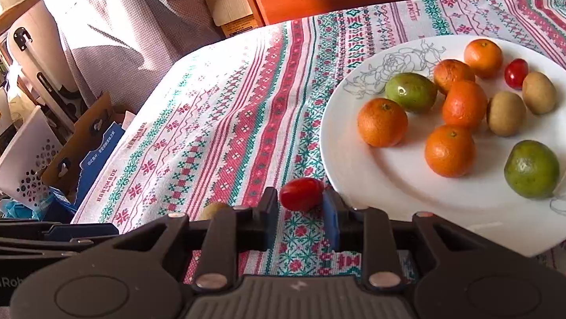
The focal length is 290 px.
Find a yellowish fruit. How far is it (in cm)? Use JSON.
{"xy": [539, 92], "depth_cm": 14.3}
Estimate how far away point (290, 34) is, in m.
0.34
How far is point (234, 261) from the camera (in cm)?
6.5
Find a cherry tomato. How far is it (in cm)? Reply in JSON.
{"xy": [515, 72], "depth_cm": 16.7}
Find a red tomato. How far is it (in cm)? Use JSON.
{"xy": [300, 194], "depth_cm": 16.4}
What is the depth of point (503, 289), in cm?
4.5
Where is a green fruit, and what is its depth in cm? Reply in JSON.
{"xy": [531, 170], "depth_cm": 10.8}
